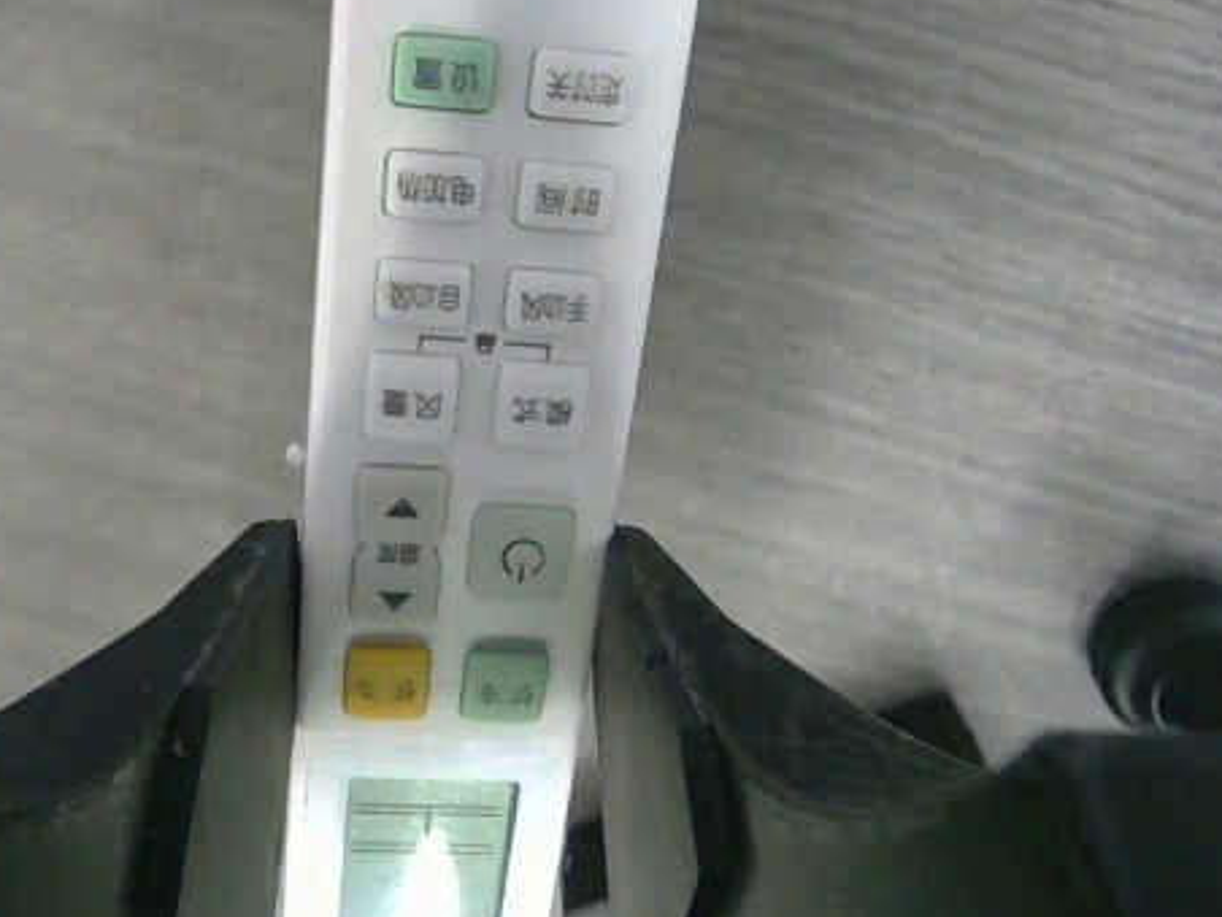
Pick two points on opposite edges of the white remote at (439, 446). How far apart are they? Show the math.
Physical size ≈ 3.3 cm
Endpoints: (309, 438), (622, 459)
Size in the image = √((622 - 309)² + (459 - 438)²) = 314 px
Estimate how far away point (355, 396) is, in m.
0.122
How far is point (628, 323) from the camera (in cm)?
12.1
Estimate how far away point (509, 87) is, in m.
0.113
